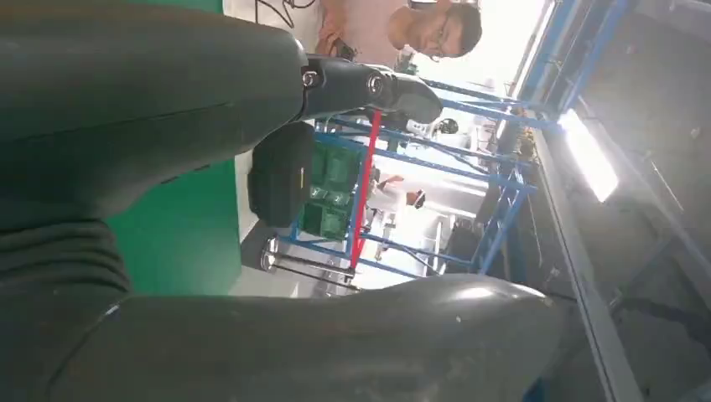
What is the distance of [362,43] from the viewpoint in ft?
4.436

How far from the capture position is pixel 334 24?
1.233 meters

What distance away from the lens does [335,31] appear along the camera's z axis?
123.2cm

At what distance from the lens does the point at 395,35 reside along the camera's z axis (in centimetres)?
134.2
